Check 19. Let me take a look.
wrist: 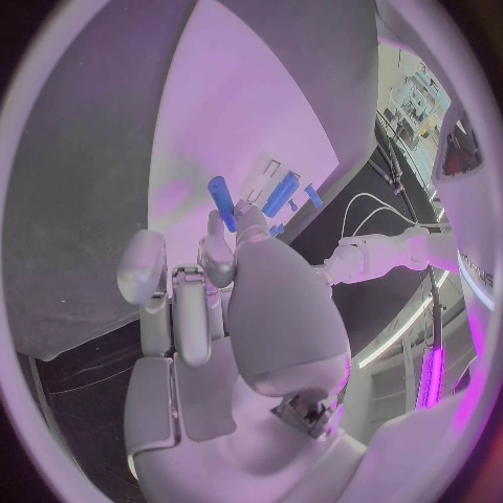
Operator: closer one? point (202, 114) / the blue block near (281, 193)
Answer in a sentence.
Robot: Out of point (202, 114) and the blue block near (281, 193), closest to the camera is point (202, 114).
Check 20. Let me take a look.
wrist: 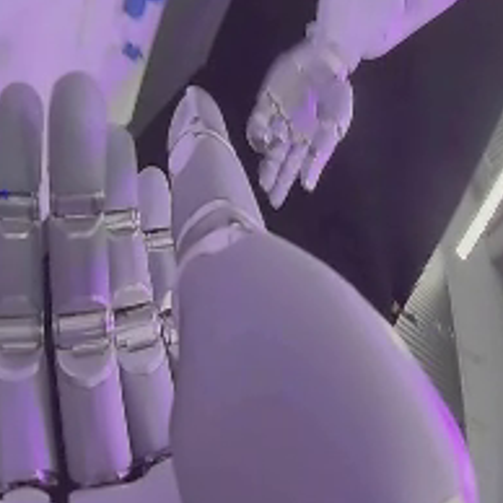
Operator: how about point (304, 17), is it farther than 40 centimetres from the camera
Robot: Yes
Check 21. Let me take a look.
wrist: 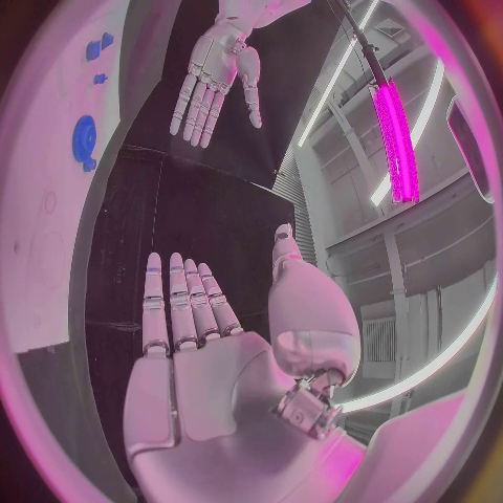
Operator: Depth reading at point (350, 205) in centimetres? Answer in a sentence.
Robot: Seen from the camera, point (350, 205) lies at a depth of 208.4 centimetres.
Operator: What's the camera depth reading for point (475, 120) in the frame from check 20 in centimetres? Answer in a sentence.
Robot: As far as I can tell, point (475, 120) in the frame from check 20 is 97.3 centimetres from the camera.
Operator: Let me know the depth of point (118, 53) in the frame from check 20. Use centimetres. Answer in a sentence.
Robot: Point (118, 53) in the frame from check 20 appears at a camera distance of 31.5 centimetres.
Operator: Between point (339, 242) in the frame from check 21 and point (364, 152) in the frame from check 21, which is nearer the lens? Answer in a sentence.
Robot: Of the two, point (364, 152) in the frame from check 21 and point (339, 242) in the frame from check 21, the one nearest the camera is point (364, 152) in the frame from check 21.
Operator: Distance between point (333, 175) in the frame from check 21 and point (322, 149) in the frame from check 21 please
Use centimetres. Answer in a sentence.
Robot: The 3D distance between point (333, 175) in the frame from check 21 and point (322, 149) in the frame from check 21 comes to 56.0 centimetres.
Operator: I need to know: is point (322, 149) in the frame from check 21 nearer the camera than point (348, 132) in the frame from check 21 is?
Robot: No
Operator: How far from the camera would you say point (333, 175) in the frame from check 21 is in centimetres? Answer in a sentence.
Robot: The z-distance from the camera to point (333, 175) in the frame from check 21 is 239.0 centimetres.
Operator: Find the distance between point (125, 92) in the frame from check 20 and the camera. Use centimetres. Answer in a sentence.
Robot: The camera is separated from point (125, 92) in the frame from check 20 by 40.0 centimetres.
